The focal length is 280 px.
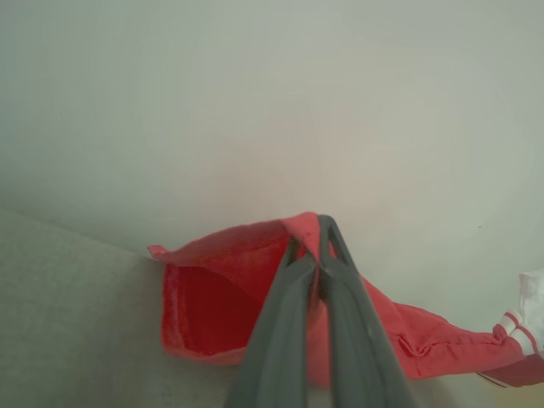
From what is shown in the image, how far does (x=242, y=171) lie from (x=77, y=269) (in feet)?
0.718

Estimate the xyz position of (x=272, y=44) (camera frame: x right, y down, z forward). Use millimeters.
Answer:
(1, -158, 277)

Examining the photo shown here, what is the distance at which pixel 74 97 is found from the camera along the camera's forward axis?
0.906 ft

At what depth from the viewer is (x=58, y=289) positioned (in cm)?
13.9

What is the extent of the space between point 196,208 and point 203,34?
195 millimetres

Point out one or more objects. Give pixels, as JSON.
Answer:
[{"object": "garment", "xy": [208, 294]}]

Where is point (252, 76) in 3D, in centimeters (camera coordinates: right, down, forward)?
(-1.9, -13.1, 29.1)

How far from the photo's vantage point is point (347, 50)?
28.9 cm

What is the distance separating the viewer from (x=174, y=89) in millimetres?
286

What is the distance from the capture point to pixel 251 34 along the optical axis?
270 mm

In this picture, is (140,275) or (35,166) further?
(35,166)

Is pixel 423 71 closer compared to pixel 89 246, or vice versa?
pixel 89 246

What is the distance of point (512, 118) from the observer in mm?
380

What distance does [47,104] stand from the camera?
0.275 meters

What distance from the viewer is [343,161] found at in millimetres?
365

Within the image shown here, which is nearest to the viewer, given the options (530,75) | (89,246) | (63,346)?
(63,346)

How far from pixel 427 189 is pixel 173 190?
0.381 metres

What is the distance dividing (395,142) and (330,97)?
0.386 feet
